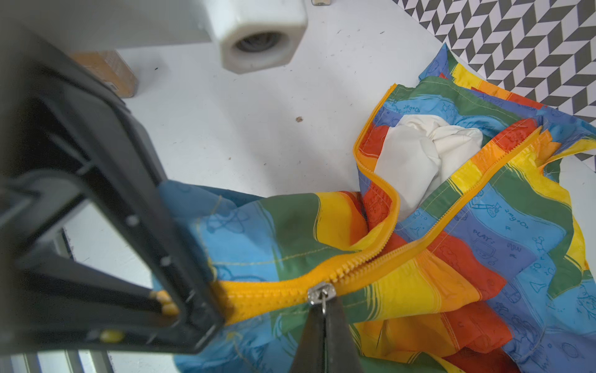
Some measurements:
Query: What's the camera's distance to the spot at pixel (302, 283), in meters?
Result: Maybe 0.107 meters.
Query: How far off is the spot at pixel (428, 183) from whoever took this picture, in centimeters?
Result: Approximately 27.4 centimeters.
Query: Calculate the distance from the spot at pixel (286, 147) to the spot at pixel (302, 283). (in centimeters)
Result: I get 27.4 centimeters.
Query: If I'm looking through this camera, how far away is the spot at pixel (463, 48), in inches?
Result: Close to 17.9 inches.
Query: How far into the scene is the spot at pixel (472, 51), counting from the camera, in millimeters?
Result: Approximately 445 millimeters.
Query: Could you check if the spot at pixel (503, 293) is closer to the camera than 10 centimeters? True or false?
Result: false
